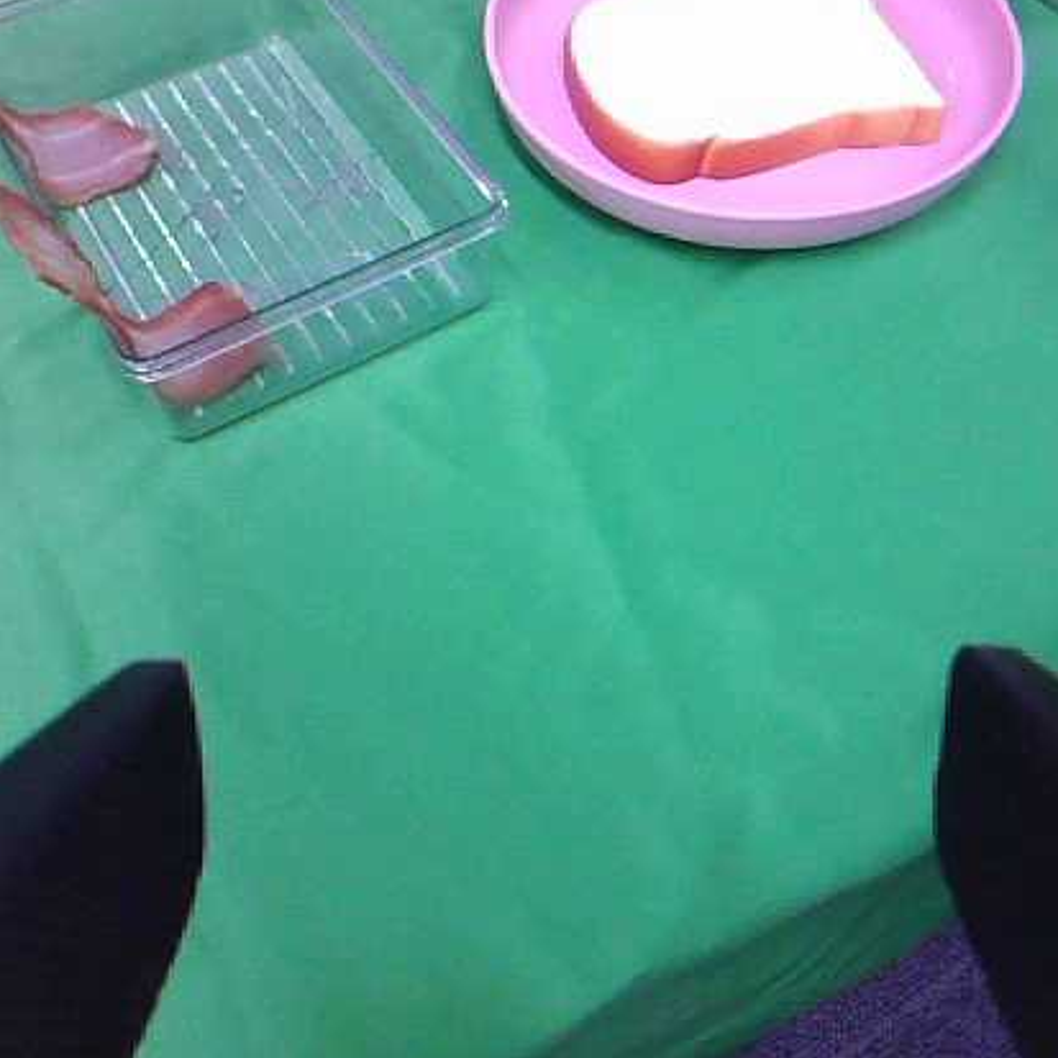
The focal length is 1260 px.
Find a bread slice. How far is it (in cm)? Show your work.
Location: (762, 62)
Edges: (572, 96), (897, 38)
Apparent size = √((897 - 572)² + (96 - 38)²) = 330 px
Actual size ≈ 13.2 cm
Distance = focal length × actual size / apparent size = 1260 × 13.2 / 330 = 50.4 cm
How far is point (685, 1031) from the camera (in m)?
0.347
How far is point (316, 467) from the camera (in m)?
0.412
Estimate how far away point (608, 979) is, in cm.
32.7
